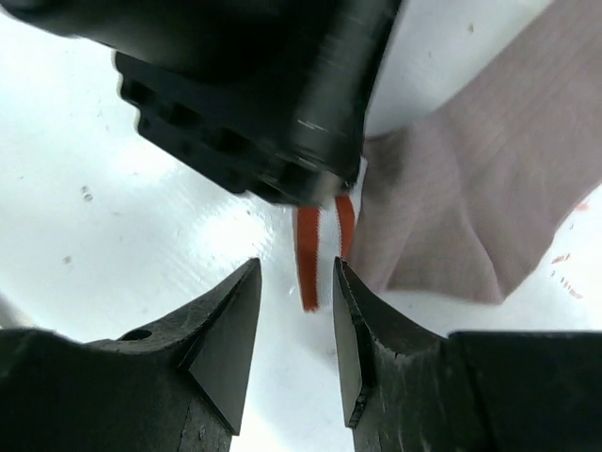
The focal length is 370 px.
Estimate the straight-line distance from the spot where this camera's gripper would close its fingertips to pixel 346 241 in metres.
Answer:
0.052

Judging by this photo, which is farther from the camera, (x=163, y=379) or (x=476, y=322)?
(x=476, y=322)

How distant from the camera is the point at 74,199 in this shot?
21.0 cm

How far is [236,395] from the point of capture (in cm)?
10.6

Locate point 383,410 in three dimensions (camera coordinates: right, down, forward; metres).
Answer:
(0.012, 0.031, 0.060)

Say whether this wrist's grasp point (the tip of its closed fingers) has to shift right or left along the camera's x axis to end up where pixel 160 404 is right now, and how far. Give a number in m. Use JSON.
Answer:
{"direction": "left", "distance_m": 0.018}

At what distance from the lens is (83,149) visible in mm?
207

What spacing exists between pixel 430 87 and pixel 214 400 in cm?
17.1

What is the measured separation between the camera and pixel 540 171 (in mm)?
182

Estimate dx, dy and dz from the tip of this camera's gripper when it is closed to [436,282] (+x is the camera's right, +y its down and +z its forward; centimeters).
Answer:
(7.2, 1.2, 4.2)

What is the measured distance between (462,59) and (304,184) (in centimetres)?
14.1

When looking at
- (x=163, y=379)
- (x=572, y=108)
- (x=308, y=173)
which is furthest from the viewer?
(x=572, y=108)

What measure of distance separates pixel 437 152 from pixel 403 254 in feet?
0.181

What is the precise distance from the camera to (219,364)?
87mm

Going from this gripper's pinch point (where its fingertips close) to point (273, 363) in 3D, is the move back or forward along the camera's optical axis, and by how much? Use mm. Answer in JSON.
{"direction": "forward", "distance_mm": 53}

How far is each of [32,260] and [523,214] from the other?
0.273m

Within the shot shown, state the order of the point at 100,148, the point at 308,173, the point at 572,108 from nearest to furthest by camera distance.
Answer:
the point at 308,173
the point at 572,108
the point at 100,148

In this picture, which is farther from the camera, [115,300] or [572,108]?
[115,300]

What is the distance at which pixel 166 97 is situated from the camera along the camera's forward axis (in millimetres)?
99

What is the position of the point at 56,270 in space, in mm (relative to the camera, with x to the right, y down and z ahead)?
(-147, 27, 213)

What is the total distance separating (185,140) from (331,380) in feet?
0.501

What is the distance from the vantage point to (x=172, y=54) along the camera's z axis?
2.92 inches

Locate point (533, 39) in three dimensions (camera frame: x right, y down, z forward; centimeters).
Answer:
(11.0, -9.0, 17.9)

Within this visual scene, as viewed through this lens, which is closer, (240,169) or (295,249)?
(240,169)

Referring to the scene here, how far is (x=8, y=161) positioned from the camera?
0.697 ft

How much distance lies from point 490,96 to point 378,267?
10.2 centimetres

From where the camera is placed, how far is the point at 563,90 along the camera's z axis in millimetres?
178
